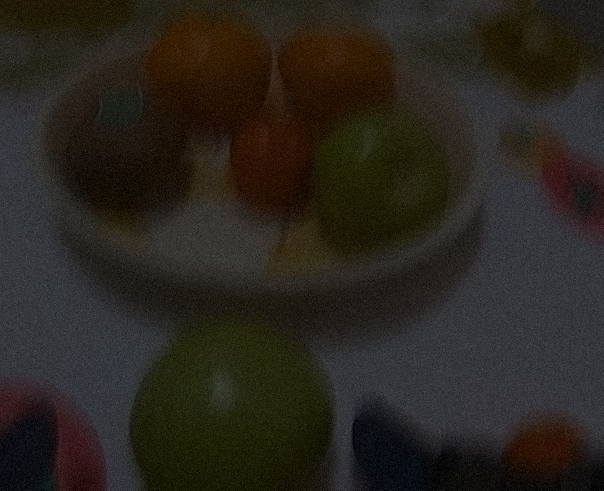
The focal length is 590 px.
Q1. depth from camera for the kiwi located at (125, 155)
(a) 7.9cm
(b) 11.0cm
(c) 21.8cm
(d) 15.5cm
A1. (c) 21.8cm

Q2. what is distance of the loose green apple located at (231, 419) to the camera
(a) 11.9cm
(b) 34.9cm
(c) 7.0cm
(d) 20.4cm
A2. (a) 11.9cm

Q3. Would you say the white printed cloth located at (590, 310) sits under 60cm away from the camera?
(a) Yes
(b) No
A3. (a) Yes

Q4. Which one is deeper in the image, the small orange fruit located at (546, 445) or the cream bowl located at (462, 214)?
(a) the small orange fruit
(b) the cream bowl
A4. (b) the cream bowl

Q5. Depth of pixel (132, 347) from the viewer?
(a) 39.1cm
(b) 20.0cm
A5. (b) 20.0cm

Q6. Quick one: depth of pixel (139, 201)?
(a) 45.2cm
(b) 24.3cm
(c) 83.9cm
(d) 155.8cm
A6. (b) 24.3cm

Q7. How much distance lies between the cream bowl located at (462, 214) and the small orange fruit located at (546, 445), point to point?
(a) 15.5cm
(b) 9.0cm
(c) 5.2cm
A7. (b) 9.0cm

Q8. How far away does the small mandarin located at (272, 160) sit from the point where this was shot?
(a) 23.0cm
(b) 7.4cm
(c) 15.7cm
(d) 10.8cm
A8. (a) 23.0cm

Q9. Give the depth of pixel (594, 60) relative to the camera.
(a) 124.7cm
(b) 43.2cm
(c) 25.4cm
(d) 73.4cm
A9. (d) 73.4cm

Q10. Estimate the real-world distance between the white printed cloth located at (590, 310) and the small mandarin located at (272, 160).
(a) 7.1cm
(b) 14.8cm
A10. (b) 14.8cm

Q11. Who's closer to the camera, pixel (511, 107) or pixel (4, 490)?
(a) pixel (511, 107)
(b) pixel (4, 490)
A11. (b) pixel (4, 490)

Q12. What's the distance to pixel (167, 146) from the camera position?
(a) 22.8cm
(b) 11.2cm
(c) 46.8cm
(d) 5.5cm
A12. (a) 22.8cm

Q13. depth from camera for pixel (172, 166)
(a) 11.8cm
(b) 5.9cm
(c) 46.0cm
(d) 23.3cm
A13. (d) 23.3cm

